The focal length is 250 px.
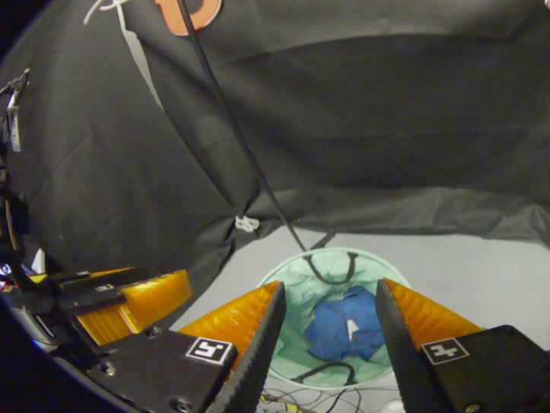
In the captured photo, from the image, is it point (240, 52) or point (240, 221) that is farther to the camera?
point (240, 221)

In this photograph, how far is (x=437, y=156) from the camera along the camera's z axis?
0.60 meters

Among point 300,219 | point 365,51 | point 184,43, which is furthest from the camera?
point 300,219

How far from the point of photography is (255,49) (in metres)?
0.51

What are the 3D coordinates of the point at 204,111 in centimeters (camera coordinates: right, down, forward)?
(-25.6, -35.2, 75.4)

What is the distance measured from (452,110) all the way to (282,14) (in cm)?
52.8

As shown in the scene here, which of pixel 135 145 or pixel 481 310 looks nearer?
pixel 481 310

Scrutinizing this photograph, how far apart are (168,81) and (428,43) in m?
0.78

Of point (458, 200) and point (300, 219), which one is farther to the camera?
point (300, 219)

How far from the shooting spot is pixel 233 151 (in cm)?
87.5

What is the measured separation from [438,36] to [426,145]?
14.46 inches

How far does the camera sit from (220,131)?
0.81m

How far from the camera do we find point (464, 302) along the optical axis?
542 mm

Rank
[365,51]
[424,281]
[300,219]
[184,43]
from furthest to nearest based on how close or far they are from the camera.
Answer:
1. [300,219]
2. [424,281]
3. [184,43]
4. [365,51]

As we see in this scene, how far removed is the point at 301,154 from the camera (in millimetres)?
751

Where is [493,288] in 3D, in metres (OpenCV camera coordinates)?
(0.669, 0.327, 0.507)

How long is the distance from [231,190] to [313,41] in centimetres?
73.2

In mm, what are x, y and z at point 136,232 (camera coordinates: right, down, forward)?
(-692, 154, 1063)

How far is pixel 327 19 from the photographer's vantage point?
39.9cm

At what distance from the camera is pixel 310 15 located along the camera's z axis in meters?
0.40

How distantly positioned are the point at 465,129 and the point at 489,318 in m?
0.67

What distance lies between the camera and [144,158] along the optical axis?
0.86 m

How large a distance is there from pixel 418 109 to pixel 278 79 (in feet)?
1.26
